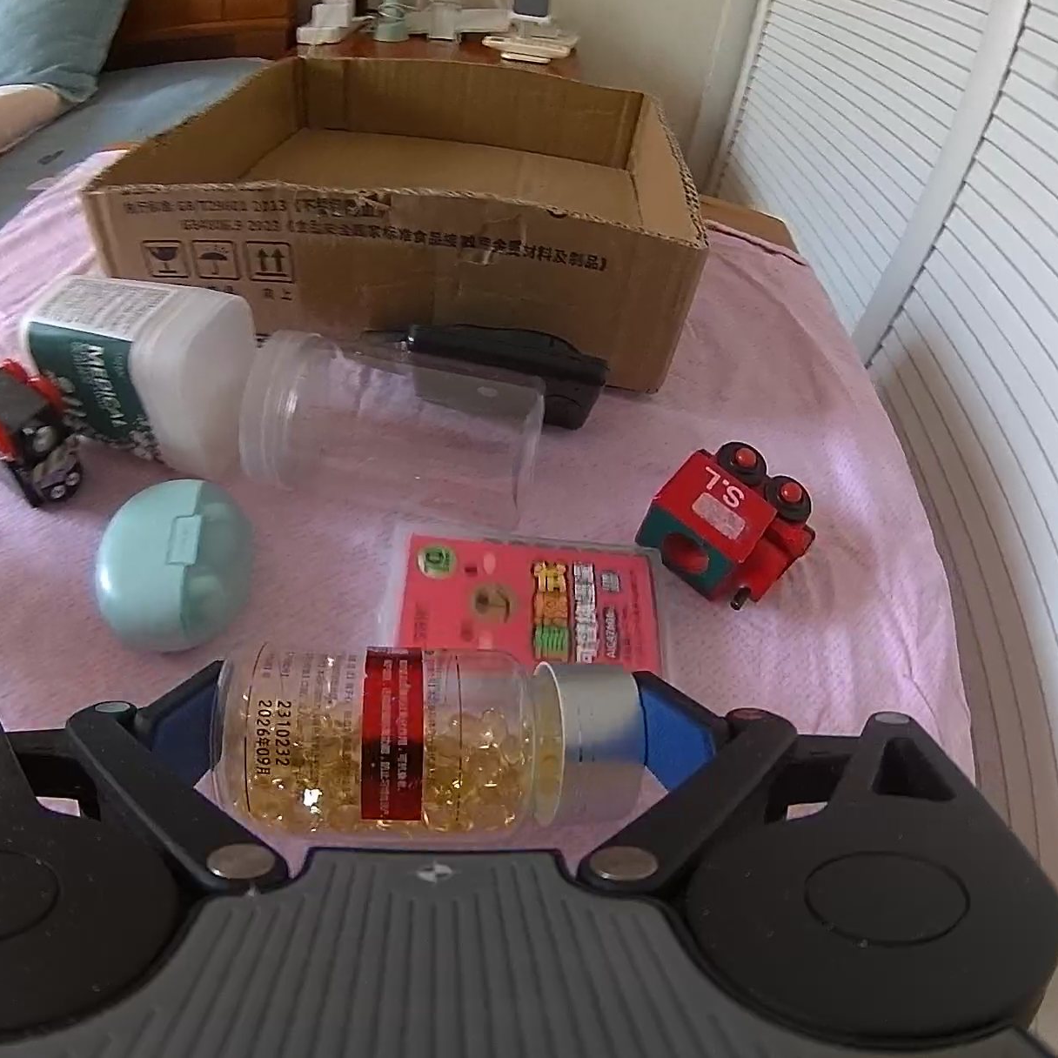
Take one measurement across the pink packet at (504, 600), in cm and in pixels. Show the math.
Physical size ≈ 8.0 cm
Opposite edges: (401, 593), (656, 611)
Apparent size = √((656 - 401)² + (611 - 593)²) = 256 px
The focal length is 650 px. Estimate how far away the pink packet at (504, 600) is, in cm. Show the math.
Distance = focal length × physical size / apparent size = 650 × 8.0 / 256 = 20.3 cm
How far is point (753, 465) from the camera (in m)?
0.21
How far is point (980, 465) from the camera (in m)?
0.38
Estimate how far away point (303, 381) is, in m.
0.19
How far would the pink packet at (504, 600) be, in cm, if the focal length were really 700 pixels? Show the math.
Distance = focal length × physical size / apparent size = 700 × 8.0 / 256 = 21.9 cm
